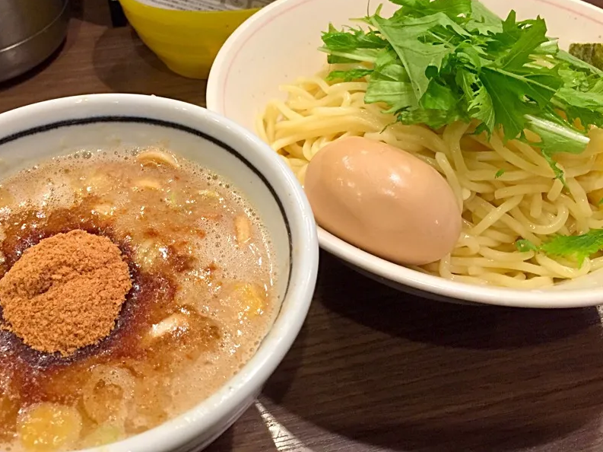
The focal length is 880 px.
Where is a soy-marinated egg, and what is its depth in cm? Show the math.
Position in the image: (383, 201)
Opposite edges: (310, 163), (456, 239)
Size in the image = √((456 − 310)² + (239 − 163)²) = 165 px
True size ≈ 5.5 cm
Distance from the camera = focal length × true size ÷ size in the image = 880 × 5.5 ÷ 165 = 29.3 cm
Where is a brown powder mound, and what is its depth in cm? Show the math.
Position in the image: (64, 292)
Opposite edges: (4, 329), (120, 256)
Size in the image = √((120 − 4)² + (329 − 256)²) = 137 px
True size ≈ 3.9 cm
Distance from the camera = focal length × true size ÷ size in the image = 880 × 3.9 ÷ 137 = 25.1 cm
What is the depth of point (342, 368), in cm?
29.8
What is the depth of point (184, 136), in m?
0.279
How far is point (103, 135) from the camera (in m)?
0.286
